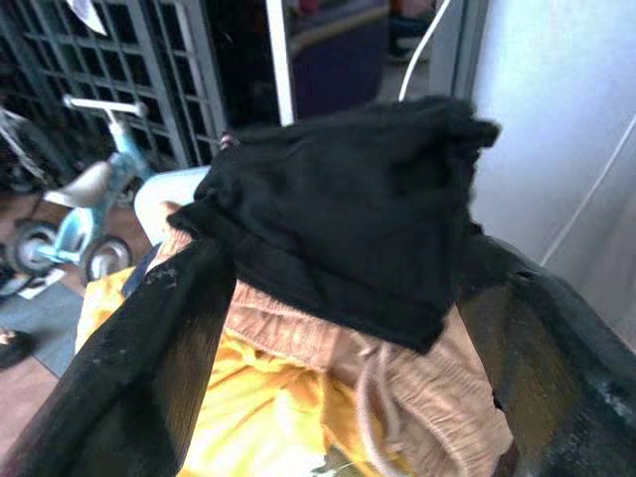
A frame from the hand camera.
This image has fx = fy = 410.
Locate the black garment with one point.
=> (348,229)
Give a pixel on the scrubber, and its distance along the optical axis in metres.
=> no scrubber in this image
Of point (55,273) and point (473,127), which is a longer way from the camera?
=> point (55,273)
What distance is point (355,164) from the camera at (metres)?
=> 0.214
